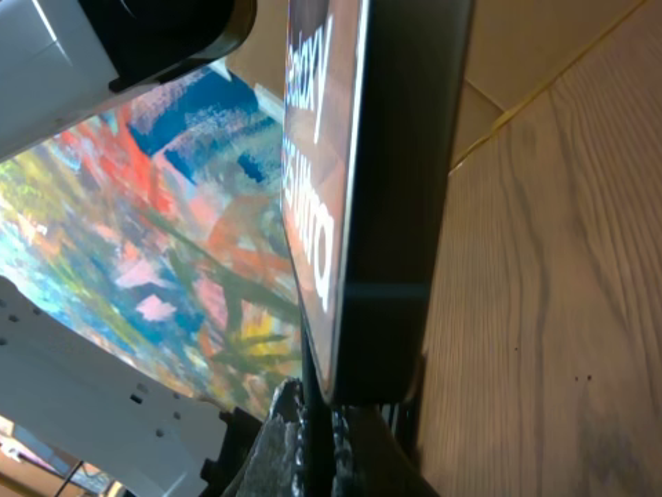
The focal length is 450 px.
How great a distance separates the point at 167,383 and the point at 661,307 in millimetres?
1466

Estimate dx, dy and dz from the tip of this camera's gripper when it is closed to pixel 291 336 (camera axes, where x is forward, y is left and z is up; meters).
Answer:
(1.050, 0.097, -0.190)

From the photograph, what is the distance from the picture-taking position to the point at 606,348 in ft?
0.982

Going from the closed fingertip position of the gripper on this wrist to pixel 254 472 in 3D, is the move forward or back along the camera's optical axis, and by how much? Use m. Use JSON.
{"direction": "back", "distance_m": 0.035}

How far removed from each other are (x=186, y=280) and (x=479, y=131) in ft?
2.536

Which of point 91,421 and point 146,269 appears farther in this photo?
point 146,269

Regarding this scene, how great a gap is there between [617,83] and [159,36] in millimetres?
474

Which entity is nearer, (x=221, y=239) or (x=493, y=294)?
(x=493, y=294)

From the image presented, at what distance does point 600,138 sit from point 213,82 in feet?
1.927

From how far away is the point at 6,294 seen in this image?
281 millimetres

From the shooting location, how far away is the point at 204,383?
1.410 m

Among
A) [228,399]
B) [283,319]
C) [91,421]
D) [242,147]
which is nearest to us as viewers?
[91,421]

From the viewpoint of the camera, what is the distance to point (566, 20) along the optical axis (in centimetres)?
55.9

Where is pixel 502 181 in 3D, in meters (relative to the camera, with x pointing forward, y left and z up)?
(0.558, -0.210, 0.082)

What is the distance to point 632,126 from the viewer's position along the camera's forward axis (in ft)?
1.341

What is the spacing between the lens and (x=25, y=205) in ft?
3.558

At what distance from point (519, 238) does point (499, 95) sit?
27.3 cm

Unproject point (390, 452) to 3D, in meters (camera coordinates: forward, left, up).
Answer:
(0.063, -0.008, -0.028)

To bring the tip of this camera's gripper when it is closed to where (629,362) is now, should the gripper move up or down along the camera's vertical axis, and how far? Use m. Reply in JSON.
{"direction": "down", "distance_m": 0.035}

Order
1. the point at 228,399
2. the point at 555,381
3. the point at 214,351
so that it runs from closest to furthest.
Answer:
1. the point at 555,381
2. the point at 214,351
3. the point at 228,399

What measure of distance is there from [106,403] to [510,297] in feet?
1.112

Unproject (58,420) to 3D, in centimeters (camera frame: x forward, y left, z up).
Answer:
(26.2, 16.5, -10.4)

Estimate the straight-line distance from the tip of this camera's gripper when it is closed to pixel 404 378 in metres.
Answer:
0.040

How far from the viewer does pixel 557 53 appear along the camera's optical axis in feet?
1.917

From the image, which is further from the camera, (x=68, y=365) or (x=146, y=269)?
(x=146, y=269)

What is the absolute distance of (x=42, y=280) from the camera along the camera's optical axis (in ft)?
4.191

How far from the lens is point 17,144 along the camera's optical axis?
0.680 ft
